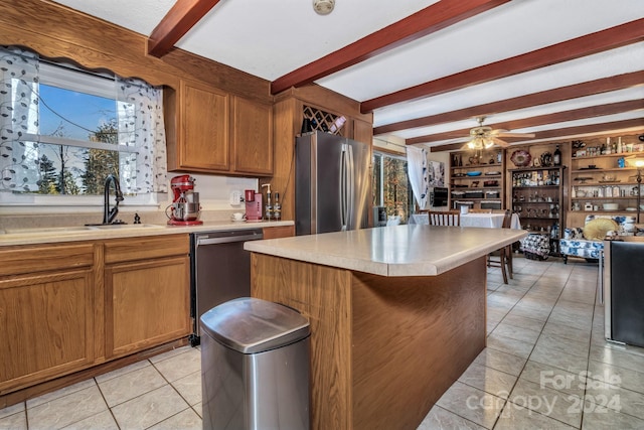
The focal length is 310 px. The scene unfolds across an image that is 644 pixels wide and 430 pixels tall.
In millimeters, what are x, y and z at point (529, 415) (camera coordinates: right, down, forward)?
(1038, 1001, 1541)

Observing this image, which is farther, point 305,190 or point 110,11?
point 305,190

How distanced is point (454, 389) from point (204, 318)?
4.82ft

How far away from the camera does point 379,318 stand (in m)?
1.23

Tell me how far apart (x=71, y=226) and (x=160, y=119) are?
1.09 meters

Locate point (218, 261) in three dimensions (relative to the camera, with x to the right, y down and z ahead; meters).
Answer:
(-0.82, 0.37, 2.46)

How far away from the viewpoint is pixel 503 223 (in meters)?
4.19

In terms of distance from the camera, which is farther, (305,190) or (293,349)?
(305,190)

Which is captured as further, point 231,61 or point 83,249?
point 231,61

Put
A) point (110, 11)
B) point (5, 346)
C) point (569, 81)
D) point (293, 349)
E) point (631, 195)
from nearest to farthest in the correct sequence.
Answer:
point (293, 349)
point (5, 346)
point (110, 11)
point (569, 81)
point (631, 195)

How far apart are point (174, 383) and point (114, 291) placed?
0.69 m

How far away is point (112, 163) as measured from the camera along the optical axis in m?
2.53

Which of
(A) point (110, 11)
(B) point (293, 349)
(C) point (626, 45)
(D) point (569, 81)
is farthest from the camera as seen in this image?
(D) point (569, 81)

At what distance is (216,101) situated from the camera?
2.83 metres

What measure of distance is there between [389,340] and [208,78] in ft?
8.75

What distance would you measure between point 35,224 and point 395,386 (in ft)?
8.25

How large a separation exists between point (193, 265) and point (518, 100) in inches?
162

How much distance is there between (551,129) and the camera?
5461mm

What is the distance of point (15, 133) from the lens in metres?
2.00

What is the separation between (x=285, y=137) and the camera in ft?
10.7

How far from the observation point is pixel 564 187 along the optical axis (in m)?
6.09

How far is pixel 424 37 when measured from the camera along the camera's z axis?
2480mm

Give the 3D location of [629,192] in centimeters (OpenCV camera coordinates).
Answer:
(552, -40, 554)
